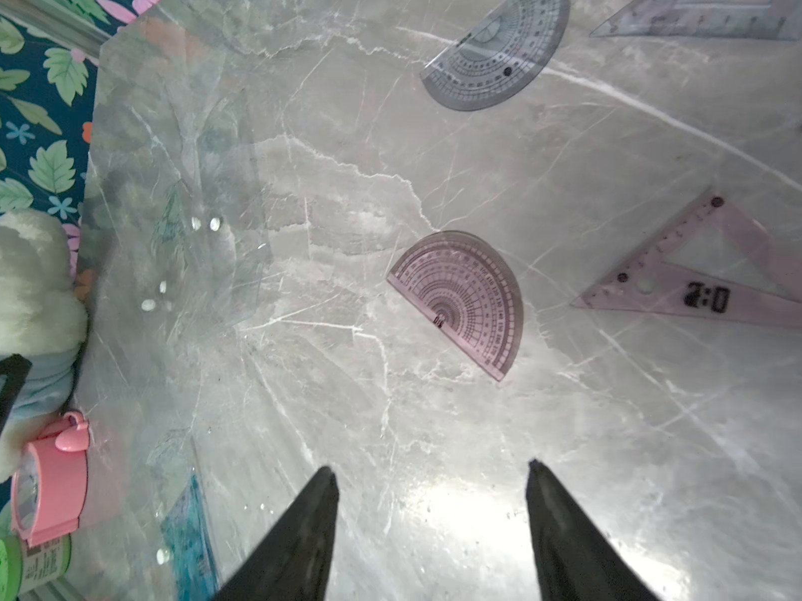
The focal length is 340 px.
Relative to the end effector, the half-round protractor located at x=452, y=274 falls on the right.
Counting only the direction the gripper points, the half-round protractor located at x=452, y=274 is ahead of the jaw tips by 13.3cm.
